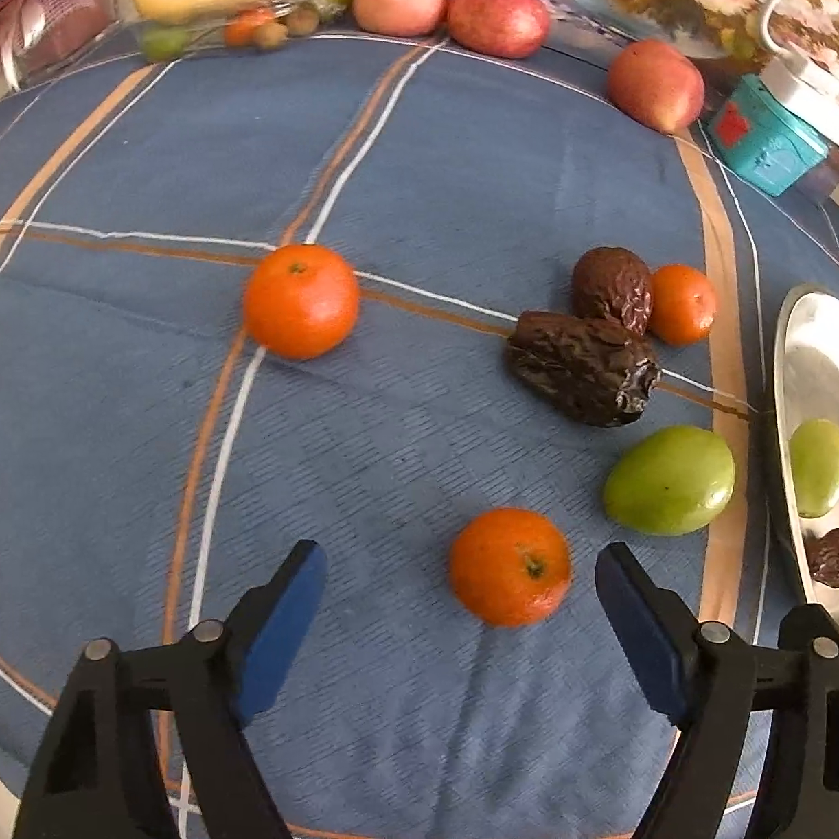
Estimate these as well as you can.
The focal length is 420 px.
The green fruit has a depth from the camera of 124 millimetres.
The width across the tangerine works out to 36 millimetres.
